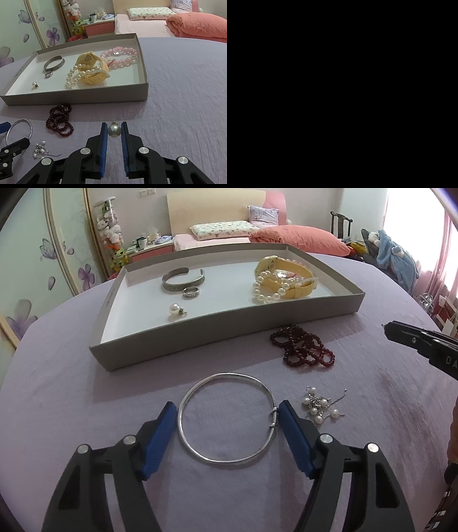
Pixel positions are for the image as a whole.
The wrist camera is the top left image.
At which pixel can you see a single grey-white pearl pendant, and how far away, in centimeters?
(114, 130), 11.6 centimeters

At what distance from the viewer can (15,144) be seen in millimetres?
135

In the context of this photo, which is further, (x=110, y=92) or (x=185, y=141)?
(x=110, y=92)

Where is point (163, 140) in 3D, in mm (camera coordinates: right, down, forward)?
(63, 61, 143)

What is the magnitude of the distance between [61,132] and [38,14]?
1.729m

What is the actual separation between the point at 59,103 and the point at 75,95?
45mm

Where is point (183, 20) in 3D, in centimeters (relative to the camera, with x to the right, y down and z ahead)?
(59.1, -61.1, 84.1)

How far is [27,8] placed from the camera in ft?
3.286

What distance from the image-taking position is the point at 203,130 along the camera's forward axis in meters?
0.138

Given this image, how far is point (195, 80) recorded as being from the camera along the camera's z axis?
8.16 inches

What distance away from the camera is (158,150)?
0.136 meters

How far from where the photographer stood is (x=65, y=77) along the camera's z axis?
0.892ft

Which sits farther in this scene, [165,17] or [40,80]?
[165,17]

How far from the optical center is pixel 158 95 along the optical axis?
7.74 inches

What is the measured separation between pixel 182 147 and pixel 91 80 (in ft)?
0.580

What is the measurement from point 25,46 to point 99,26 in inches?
43.22

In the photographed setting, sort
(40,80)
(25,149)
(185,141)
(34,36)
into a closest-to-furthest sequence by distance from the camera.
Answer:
(185,141) < (25,149) < (40,80) < (34,36)

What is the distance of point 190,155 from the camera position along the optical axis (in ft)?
0.395
